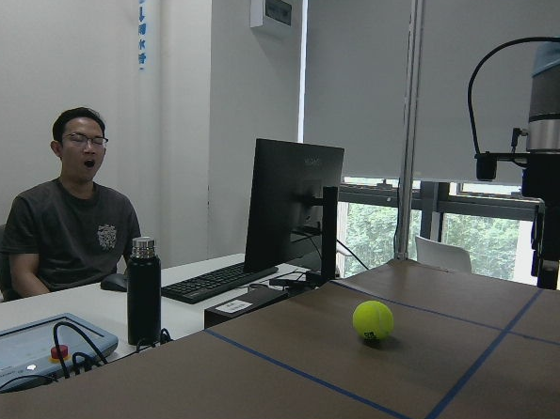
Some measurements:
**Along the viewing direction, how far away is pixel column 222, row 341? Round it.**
About 72 cm.

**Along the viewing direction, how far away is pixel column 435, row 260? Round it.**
About 201 cm.

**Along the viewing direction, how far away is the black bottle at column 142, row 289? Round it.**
About 91 cm.

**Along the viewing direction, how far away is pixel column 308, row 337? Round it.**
About 75 cm.

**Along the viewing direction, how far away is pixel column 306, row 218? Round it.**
About 123 cm.

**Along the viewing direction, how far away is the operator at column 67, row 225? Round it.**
About 156 cm.

